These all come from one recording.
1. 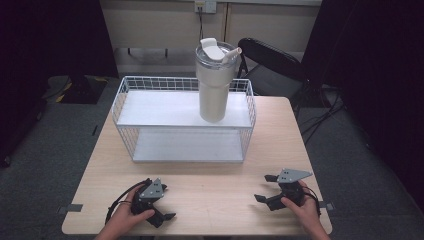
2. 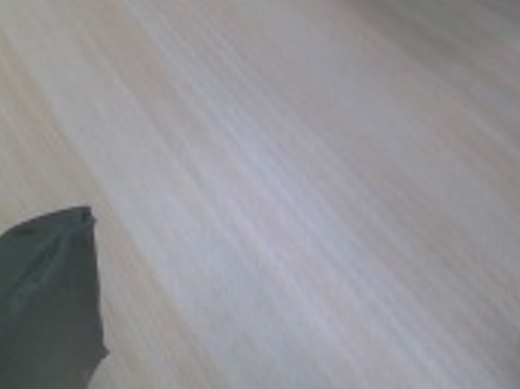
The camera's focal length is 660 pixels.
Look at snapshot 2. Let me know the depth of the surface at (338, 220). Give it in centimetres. 14.2 cm
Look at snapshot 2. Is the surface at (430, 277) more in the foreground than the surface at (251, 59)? Yes
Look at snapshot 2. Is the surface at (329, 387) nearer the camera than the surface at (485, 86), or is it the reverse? The surface at (329, 387)
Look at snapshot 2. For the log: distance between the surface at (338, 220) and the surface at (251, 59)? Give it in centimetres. 5.6 cm
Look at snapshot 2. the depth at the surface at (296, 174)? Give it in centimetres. 15.0 cm
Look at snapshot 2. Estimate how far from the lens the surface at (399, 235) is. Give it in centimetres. 13.7 cm
